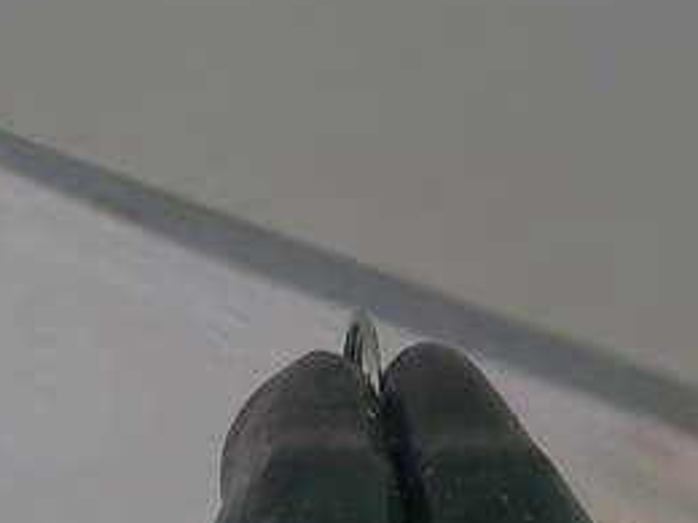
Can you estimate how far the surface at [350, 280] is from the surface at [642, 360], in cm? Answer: About 6.0 cm.
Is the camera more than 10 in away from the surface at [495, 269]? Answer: Nope.
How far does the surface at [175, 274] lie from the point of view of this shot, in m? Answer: About 0.249 m.
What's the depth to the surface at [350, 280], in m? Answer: About 0.226 m.
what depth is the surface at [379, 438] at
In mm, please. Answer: About 79 mm.
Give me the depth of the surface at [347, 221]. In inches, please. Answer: About 8.7 in.
